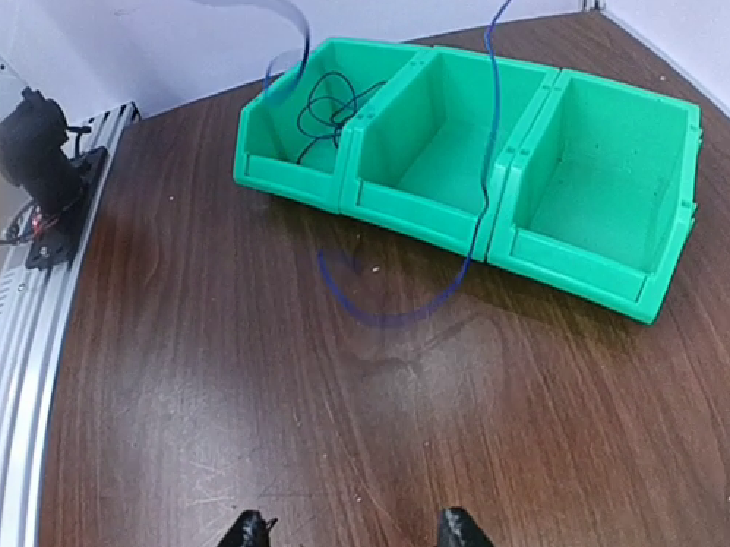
[request] Which is farther out, the spot at pixel (615, 180) or the spot at pixel (341, 376)?
[reply] The spot at pixel (615, 180)
[request] Estimate the distance that separates the bins near (601, 265) and the spot at pixel (395, 538).
[reply] Roughly 20.6 cm
[request] What's the front-to-back distance from the bins near (601, 265) to the spot at pixel (305, 142), relative to the camera?
[reply] Roughly 18.9 cm
[request] Work out whether the spot at pixel (395, 538) or the spot at pixel (464, 370) is the more distant one.
[reply] The spot at pixel (464, 370)
